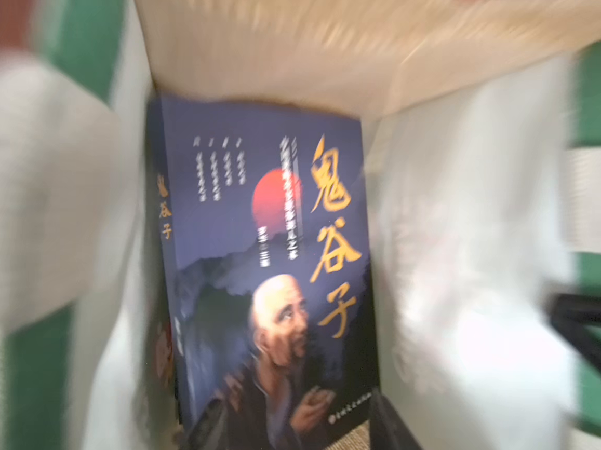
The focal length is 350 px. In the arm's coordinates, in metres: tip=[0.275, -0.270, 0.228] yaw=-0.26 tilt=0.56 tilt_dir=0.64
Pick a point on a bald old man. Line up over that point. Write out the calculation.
Bald old man: pixel (276, 413)
Spot straight below the gripper: (240, 309)
Gap right in the image ≈ 0.020 m
Gap up in the image ≈ -0.057 m
Image right, in the arm's axes = (cos(yaw), sin(yaw)) = (cos(-0.26), sin(-0.26)) = (0.966, -0.257)
Image up, in the arm's axes = (-sin(yaw), cos(yaw)) = (0.257, 0.966)
Move = gap right * image right + gap up * image up = 0.020 * (0.966, -0.257) + (-0.057) * (0.257, 0.966) = (0.005, -0.060) m
New position = tip + move = (0.275, -0.270) + (0.005, -0.060) = (0.280, -0.330) m
Length of the move = sqrt(0.005^2 + (-0.060)^2) = 0.060 m
Lined up to begin with (within 0.02 m)? 0.060 >= 0.02, so no
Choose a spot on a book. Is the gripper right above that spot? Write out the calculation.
Book: pixel (262, 208)
Spot straight below the gripper: (240, 309)
Gap right in the image ≈ 0.014 m
Gap up in the image ≈ 0.047 m
Image right, in the arm's axes = (cos(yaw), sin(yaw)) = (cos(-0.26), sin(-0.26)) = (0.966, -0.257)
Image up, in the arm's axes = (-sin(yaw), cos(yaw)) = (0.257, 0.966)
Move = gap right * image right + gap up * image up = 0.014 * (0.966, -0.257) + 0.047 * (0.257, 0.966) = (0.026, 0.042) m
New position = tip + move = (0.275, -0.270) + (0.026, 0.042) = (0.301, -0.228) m
Length of the move = sqrt(0.026^2 + 0.042^2) = 0.049 m
Lined up (within 0.02 m)? 0.049 >= 0.02, so no
